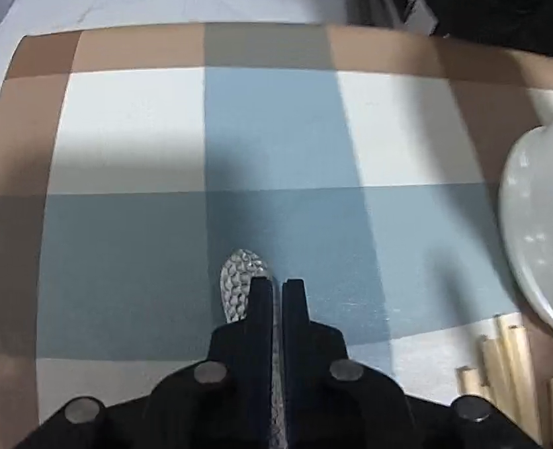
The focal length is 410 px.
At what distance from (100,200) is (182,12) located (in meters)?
0.731

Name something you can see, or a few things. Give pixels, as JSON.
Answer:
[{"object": "hammered metal spoon handle", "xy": [241, 279]}]

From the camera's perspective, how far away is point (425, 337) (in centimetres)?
14.3

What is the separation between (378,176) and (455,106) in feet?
0.218

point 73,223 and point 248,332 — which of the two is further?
point 73,223

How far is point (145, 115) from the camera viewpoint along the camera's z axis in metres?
0.159

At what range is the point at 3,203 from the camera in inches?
5.33

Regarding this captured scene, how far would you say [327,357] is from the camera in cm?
8.5

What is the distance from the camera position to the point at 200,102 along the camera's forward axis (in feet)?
0.542

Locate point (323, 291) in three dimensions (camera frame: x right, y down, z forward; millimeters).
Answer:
(17, 24, 145)

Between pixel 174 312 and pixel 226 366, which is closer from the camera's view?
pixel 226 366

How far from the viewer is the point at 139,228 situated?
0.142m

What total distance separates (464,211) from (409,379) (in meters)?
0.076

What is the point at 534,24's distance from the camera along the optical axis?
0.313m

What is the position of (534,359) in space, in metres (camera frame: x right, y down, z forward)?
(0.111, 0.061, 0.144)

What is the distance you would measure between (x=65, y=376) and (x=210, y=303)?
58mm

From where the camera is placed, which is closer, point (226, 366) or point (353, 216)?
point (226, 366)

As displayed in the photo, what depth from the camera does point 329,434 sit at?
6.8 centimetres
